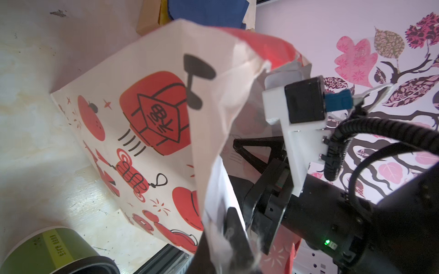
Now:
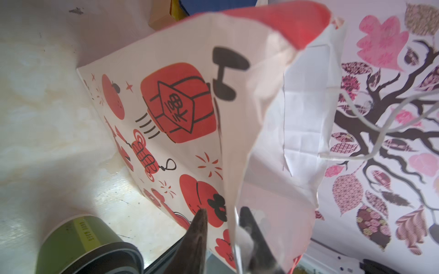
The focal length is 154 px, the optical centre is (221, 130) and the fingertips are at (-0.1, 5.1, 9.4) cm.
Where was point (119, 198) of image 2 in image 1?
[97, 208]
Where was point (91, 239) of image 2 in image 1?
[63, 254]
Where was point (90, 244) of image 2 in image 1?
[61, 260]
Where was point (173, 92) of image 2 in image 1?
[155, 103]
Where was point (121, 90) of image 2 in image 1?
[99, 109]
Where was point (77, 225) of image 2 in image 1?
[47, 238]
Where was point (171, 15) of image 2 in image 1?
[159, 24]
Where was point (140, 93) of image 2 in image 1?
[120, 108]
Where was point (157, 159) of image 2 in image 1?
[146, 176]
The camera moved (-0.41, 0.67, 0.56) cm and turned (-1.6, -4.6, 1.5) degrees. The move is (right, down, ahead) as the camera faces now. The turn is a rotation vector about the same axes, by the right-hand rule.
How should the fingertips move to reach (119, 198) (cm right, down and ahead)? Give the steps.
Match in image 1: (97, 208)
Lens distortion: small
Corrected for the turn = (97, 208) rotated by (1.6, 4.6, -1.5) degrees = (119, 201)
Parallax in y = 201 − 198 = 3 px, too small to triangulate
Depth ≈ 25.3 cm
Right of the camera ≈ -16.9 cm
Down from the camera ≈ 10.5 cm
Offset = (right, down, depth) − fingertips = (-16.9, 10.5, 25.3) − (-0.1, 5.1, 9.4) = (-16.8, 5.4, 15.9) cm
Would closing now pinch that exact spot? no
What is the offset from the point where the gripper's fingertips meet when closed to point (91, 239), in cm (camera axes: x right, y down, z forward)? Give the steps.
Match in image 1: (63, 254)
Lens distortion: small
Corrected for the turn = (63, 254) rotated by (1.6, 4.6, -1.5) degrees = (92, 242)
Parallax in y = 242 − 239 = 3 px, too small to triangulate
Depth ≈ 16.5 cm
Right of the camera ≈ -14.0 cm
Down from the camera ≈ 11.0 cm
Offset = (right, down, depth) − fingertips = (-14.0, 11.0, 16.5) − (-0.1, 5.1, 9.4) = (-13.9, 5.9, 7.1) cm
Would closing now pinch that exact spot? no
